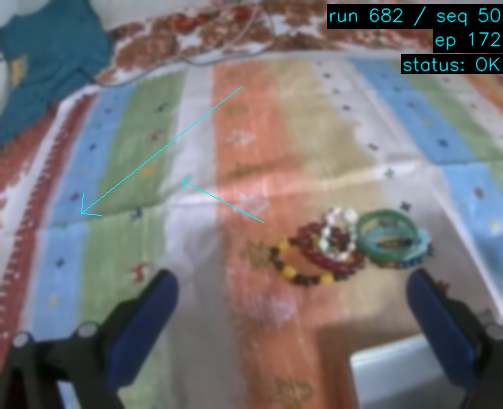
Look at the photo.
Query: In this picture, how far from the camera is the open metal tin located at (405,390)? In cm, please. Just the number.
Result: 18.7
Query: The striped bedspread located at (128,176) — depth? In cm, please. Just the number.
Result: 38.6
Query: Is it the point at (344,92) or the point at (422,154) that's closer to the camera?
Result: point at (422,154)
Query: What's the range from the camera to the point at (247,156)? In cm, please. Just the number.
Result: 39.2
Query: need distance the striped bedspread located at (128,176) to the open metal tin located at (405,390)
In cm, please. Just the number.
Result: 43.1
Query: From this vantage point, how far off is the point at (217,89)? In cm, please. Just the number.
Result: 50.5
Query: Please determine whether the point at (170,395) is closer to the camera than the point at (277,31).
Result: Yes.
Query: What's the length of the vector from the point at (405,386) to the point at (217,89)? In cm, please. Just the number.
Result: 54.2
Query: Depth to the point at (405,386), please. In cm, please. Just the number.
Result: 18.9
